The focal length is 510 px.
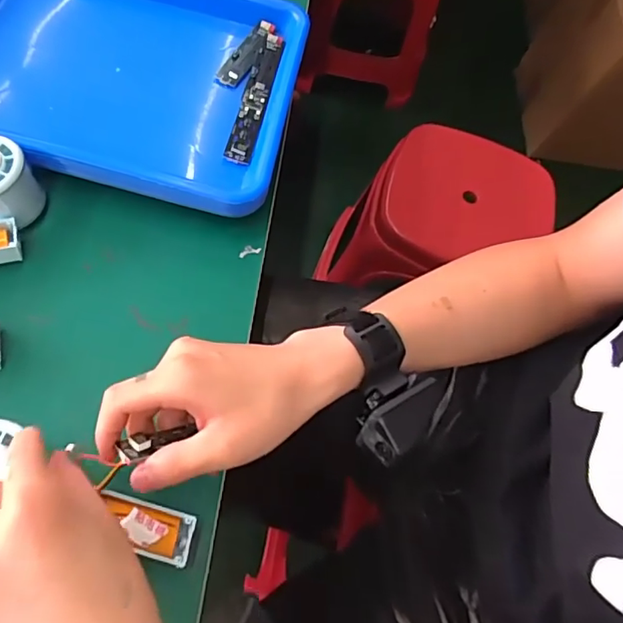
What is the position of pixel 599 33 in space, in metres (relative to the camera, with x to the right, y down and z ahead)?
(0.671, -0.663, 1.223)

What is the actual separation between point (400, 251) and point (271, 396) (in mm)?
578

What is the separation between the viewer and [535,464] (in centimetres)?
41.5

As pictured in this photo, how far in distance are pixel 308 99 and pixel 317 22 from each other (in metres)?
0.30

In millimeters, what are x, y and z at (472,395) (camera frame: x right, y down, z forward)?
(125, 62, 463)

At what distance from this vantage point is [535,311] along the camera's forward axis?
1.358 feet

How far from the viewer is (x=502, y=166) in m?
0.88

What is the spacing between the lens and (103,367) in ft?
1.25

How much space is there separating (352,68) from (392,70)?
107 mm

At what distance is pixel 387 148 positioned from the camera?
5.666ft

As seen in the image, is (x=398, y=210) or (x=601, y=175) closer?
(x=398, y=210)

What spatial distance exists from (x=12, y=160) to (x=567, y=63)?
1.42 metres

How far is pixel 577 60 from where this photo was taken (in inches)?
51.16

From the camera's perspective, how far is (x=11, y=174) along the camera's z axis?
13.36 inches

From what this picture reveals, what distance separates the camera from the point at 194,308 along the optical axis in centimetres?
41.1

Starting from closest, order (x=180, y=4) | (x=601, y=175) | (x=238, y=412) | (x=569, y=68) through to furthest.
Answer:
(x=238, y=412) → (x=180, y=4) → (x=569, y=68) → (x=601, y=175)

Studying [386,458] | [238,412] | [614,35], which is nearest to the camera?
[238,412]

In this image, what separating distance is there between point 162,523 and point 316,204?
1489 millimetres

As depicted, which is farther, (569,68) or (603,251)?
(569,68)

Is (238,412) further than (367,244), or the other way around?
(367,244)

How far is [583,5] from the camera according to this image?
1.27m

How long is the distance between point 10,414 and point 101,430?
0.10 metres

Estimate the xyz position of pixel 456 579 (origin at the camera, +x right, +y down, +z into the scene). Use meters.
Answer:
(0.100, 0.189, 0.442)
